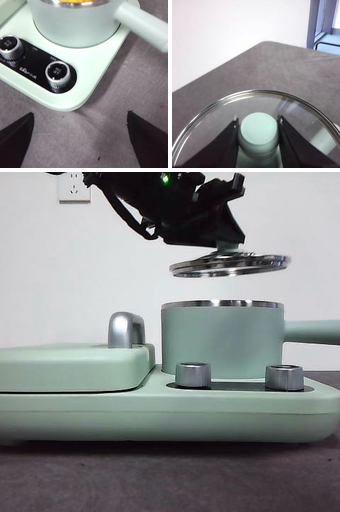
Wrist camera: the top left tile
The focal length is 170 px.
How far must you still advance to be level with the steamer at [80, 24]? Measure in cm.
12.7 cm.
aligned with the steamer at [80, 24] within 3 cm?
No.
